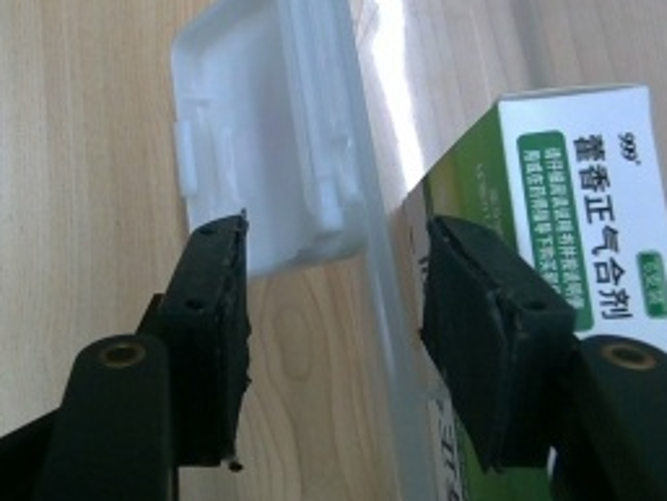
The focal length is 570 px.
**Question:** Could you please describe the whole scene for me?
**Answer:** Two black gripper fingers reach into view above a light wood-grain surface. A translucent whitish plastic container stands near the top, and a green and white box with Chinese writing is on the right. A long translucent plastic edge runs down the middle of the view.

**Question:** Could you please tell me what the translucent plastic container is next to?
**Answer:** It is next to the green and white box with Chinese writing, which is to its right.

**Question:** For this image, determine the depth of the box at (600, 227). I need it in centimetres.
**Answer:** 10.5

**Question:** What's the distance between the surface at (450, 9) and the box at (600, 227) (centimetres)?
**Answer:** 13.6

